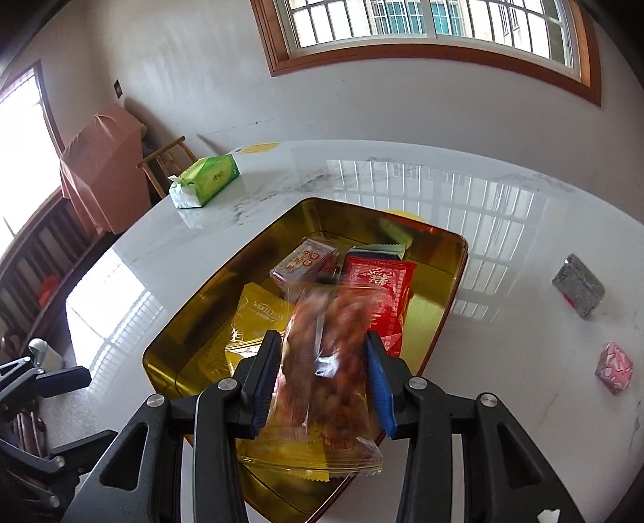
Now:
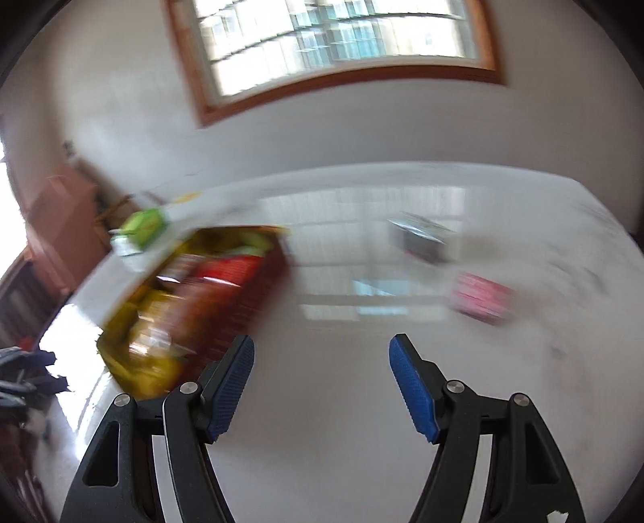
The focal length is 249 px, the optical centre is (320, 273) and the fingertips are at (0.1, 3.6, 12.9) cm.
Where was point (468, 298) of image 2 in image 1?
[611, 370]
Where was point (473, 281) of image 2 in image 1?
[617, 353]
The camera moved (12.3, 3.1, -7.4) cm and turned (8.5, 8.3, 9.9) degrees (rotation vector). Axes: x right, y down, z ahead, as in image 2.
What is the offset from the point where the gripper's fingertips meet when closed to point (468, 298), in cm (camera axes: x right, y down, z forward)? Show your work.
Match in image 1: (611, 370)
Lens distortion: too large to triangulate
Depth by eye ≈ 17.9 cm
Right of the camera ≈ 12.3 cm
Down from the camera ≈ 2.1 cm
Offset = (right, down, depth) - fingertips = (12.3, 2.1, 17.9) - (0.1, 3.6, 12.9) = (12.2, -1.5, 5.0) cm
If I closed now, would that point be between the fingertips? no
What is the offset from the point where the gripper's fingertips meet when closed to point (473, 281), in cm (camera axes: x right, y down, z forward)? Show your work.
Match in image 1: (617, 353)
Lens distortion: too large to triangulate
Depth by eye ≈ 18.3 cm
Right of the camera ≈ 13.1 cm
Down from the camera ≈ 0.7 cm
Offset = (right, down, depth) - fingertips = (13.1, 0.7, 18.3) - (0.1, 3.6, 12.9) = (13.0, -2.9, 5.4) cm
If I closed now, would that point be between the fingertips? no
